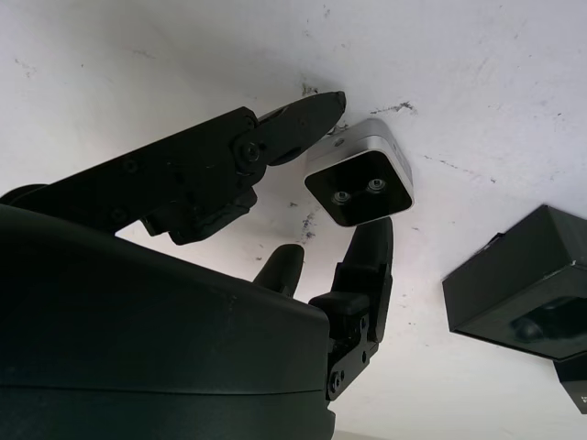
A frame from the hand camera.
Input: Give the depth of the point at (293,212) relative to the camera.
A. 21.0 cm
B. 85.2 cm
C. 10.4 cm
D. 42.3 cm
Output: A.
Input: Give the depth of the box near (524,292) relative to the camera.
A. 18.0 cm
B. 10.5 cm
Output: A.
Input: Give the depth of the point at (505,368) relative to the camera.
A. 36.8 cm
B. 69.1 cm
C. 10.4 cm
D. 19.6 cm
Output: A.
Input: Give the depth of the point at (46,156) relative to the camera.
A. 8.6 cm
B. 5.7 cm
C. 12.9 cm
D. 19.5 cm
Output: D.
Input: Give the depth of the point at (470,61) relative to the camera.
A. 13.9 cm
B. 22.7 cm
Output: A.
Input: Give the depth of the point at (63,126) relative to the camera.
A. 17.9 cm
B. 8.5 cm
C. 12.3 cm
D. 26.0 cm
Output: A.
